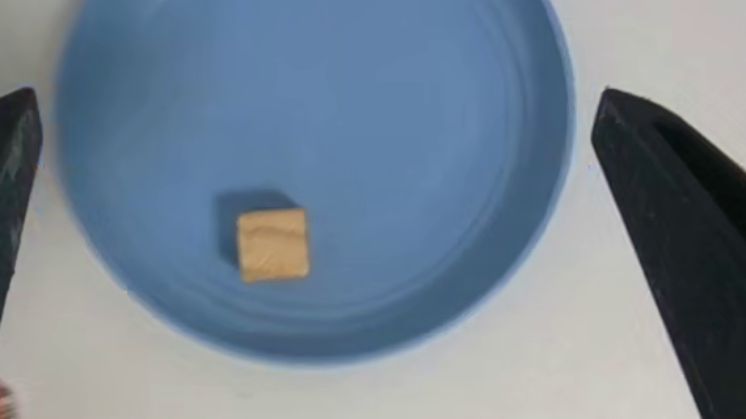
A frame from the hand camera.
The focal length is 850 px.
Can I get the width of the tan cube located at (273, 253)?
2.6 cm
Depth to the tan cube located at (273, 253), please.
31.5 cm
